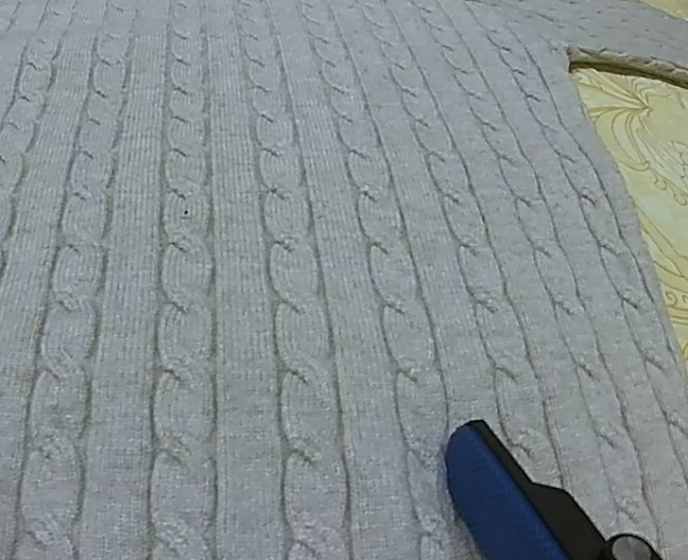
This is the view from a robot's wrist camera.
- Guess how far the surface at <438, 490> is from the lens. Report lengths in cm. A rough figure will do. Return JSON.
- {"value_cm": 11}
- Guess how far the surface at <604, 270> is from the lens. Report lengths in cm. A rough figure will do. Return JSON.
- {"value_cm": 16}
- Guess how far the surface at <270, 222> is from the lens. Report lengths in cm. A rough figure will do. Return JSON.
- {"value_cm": 15}
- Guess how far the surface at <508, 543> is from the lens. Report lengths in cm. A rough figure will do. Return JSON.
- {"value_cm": 9}
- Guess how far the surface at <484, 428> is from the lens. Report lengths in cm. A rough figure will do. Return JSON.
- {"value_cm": 11}
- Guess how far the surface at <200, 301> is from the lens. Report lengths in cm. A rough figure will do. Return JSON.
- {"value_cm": 13}
